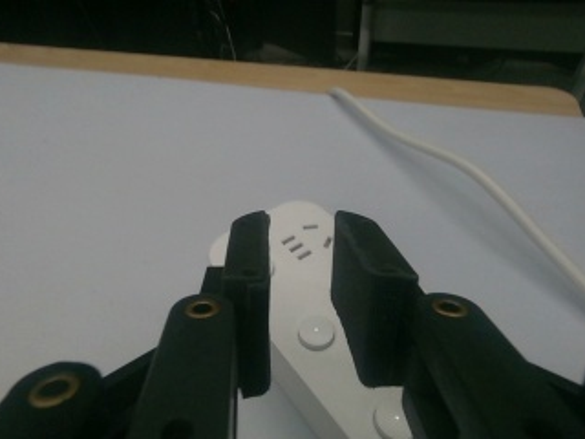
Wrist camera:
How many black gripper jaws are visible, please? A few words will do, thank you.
Two gripper jaws
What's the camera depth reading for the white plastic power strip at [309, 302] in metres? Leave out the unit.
0.174
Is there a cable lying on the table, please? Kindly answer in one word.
Yes
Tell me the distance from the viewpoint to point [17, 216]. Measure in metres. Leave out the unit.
0.259
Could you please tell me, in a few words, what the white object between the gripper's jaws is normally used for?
Plugging in electrical devices
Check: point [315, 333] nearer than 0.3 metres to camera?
yes
